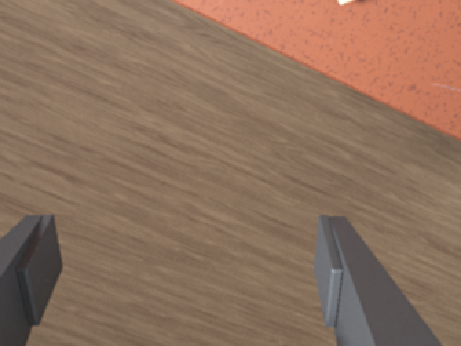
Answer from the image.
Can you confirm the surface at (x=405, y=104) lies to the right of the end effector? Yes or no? yes
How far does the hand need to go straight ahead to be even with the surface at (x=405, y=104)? I'd say 0.173 m.
